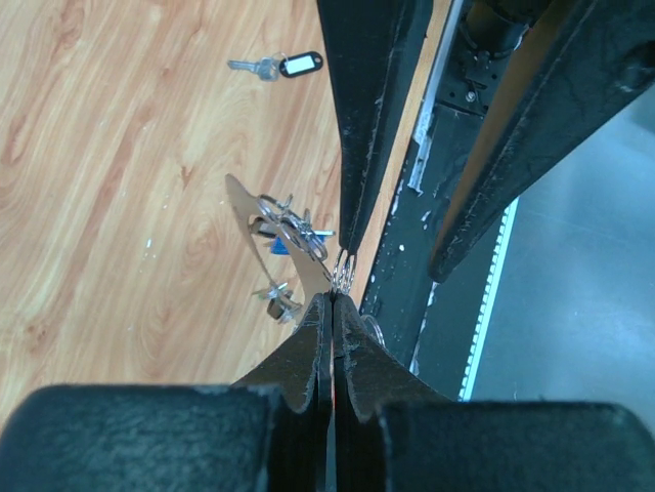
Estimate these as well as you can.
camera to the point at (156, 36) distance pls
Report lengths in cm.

45.6

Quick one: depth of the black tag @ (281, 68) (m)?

0.466

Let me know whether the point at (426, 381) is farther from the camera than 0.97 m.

Nope.

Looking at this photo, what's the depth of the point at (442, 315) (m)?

0.442

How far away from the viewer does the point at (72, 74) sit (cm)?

43.9

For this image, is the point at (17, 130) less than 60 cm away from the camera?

Yep.

